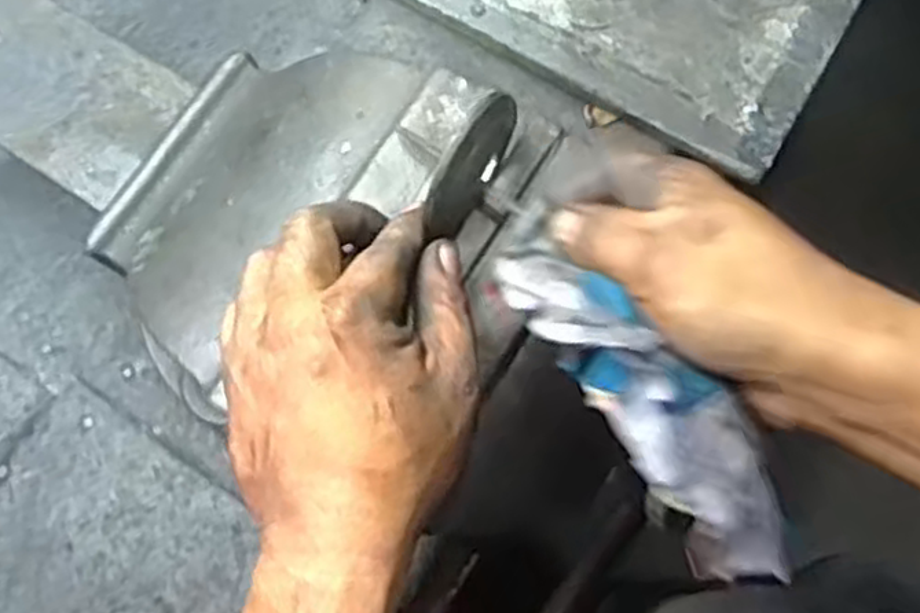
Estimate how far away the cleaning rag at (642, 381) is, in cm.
34.1
